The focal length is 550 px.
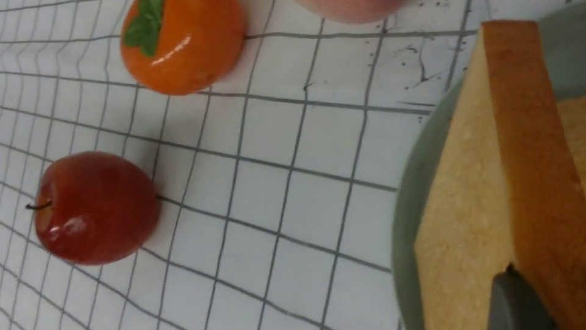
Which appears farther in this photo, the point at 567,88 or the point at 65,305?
the point at 65,305

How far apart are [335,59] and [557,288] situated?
25.1cm

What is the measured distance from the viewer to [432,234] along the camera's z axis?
0.661ft

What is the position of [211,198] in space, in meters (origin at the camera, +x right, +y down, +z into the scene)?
(-0.057, 0.023, 0.389)

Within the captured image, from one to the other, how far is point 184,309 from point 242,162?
0.372 feet

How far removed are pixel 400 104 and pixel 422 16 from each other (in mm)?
48

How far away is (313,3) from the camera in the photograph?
27.7 centimetres

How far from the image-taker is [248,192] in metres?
0.364

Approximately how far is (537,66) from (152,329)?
36.0cm

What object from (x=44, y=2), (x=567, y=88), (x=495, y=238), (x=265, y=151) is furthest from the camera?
(x=44, y=2)

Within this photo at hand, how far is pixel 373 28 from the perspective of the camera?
0.312m

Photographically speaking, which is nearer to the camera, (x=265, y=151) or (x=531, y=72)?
(x=531, y=72)

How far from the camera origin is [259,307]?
1.120 feet

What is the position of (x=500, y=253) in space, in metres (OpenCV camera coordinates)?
(0.043, 0.018, 0.110)

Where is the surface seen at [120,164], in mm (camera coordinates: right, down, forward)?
(-123, 0, 406)

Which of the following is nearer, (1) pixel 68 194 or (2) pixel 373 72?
(2) pixel 373 72

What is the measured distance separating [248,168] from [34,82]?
385 millimetres

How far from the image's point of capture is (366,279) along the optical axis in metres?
0.290

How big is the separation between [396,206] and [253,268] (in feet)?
0.418

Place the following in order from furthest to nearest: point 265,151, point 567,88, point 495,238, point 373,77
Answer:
1. point 265,151
2. point 373,77
3. point 567,88
4. point 495,238

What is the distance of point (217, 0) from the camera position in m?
0.355

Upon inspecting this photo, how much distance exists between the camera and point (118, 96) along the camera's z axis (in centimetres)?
50.2

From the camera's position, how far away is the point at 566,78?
0.226m
